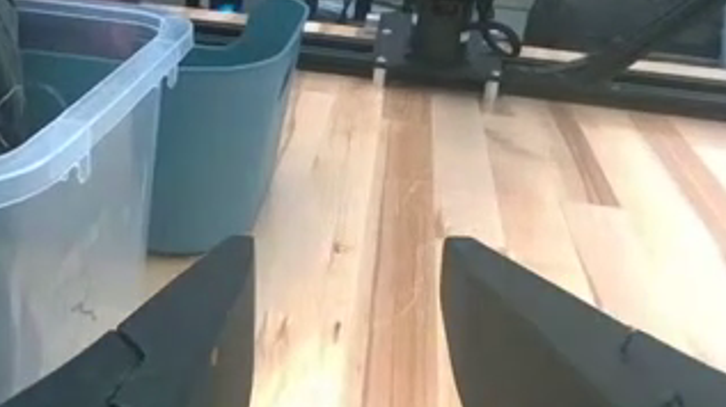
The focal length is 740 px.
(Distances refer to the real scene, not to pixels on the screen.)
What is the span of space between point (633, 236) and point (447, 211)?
121 mm

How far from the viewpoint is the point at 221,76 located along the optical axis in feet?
1.15

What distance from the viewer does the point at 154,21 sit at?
0.31m

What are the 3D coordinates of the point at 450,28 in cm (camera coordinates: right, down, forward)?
(8.2, -16.8, 71.0)

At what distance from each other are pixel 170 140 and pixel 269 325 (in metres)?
0.10

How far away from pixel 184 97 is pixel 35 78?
0.07 metres

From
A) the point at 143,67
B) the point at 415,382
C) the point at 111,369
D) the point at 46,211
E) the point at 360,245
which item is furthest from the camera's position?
the point at 360,245

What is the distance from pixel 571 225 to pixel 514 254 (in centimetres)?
6.5

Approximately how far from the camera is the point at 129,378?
0.208ft

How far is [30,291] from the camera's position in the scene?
0.715 feet

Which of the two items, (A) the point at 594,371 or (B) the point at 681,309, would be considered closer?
(A) the point at 594,371

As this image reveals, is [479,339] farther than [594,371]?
Yes

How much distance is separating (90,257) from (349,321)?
0.16 meters

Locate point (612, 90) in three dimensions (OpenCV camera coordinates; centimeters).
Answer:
(23.7, -11.0, 73.1)

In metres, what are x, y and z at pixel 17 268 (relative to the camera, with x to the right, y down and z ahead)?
(-0.099, 0.019, 0.204)

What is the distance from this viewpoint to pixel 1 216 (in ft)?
0.61

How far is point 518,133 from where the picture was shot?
0.65 metres

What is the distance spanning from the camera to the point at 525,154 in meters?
0.61

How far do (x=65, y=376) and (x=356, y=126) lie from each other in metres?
0.56

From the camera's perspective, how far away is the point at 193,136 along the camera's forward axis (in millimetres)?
366

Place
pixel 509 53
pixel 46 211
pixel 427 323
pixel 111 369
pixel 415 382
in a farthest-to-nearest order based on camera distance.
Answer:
1. pixel 509 53
2. pixel 427 323
3. pixel 415 382
4. pixel 46 211
5. pixel 111 369

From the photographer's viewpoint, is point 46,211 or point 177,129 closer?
point 46,211

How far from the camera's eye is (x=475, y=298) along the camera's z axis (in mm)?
95
